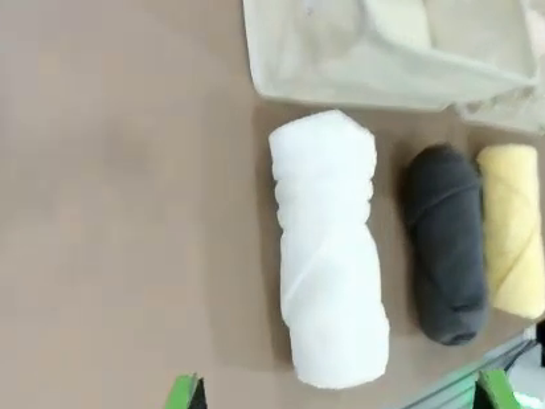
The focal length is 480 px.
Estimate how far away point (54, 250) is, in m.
0.28
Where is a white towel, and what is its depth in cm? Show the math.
Location: (328, 250)
Opposite edges: (320, 115), (340, 388)
Apparent size = √((340 − 320)² + (388 − 115)²) = 274 px
Actual size ≈ 21.2 cm
Distance = focal length × actual size / apparent size = 480 × 21.2 / 274 = 37.1 cm
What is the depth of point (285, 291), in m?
0.37
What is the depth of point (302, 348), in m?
0.37
